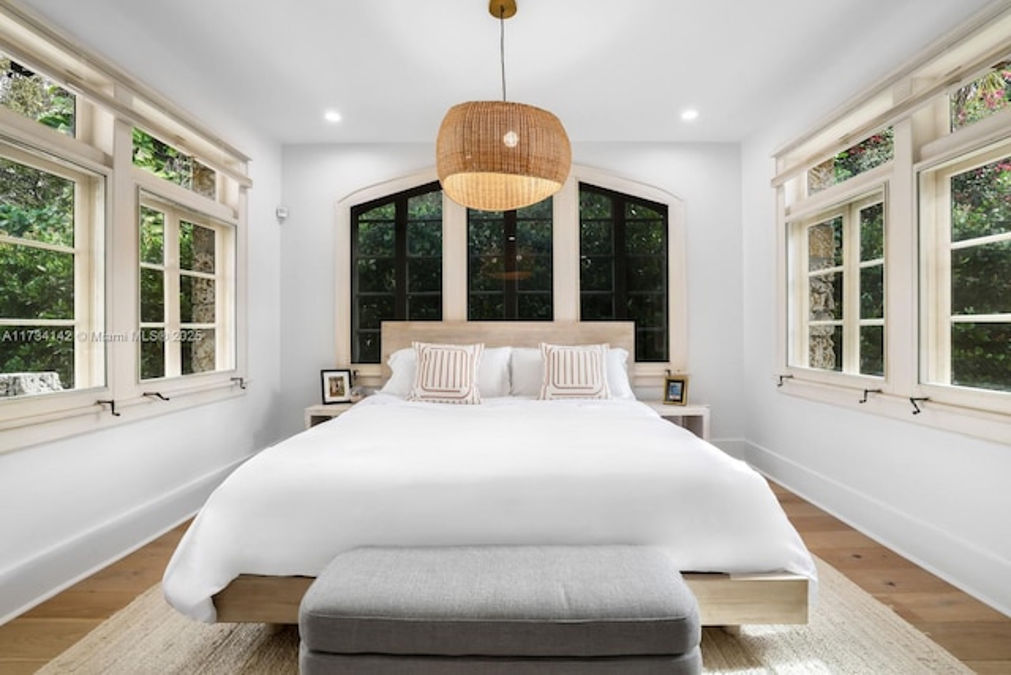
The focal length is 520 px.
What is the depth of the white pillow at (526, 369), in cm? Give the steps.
Edge pixels: (527, 347), (526, 396)
Real size: about 33.7 cm
Size in the image = sqrt((527 - 526)^2 + (396 - 347)^2) = 49 px
Distance from the camera = focal length * real size / size in the image = 520 * 33.7 / 49 = 357.6 cm
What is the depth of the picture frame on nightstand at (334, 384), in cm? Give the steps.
Edge pixels: (336, 369), (336, 403)
Real size: about 25.1 cm
Size in the image = 403 - 369 = 34 px
Distance from the camera = focal length * real size / size in the image = 520 * 25.1 / 34 = 383.9 cm
